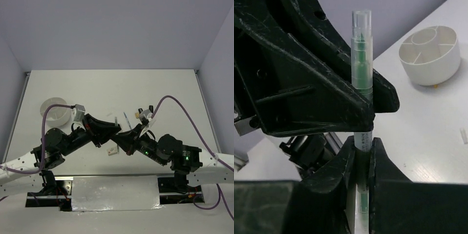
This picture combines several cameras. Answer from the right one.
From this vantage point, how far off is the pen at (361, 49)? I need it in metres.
0.092 metres
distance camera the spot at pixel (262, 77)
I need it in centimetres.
14.0 centimetres
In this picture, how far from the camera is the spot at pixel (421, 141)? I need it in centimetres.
48.2 centimetres
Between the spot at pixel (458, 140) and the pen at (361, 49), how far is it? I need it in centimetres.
41.8 centimetres
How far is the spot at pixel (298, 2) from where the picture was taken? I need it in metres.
0.135 metres
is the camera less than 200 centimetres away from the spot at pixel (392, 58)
Yep
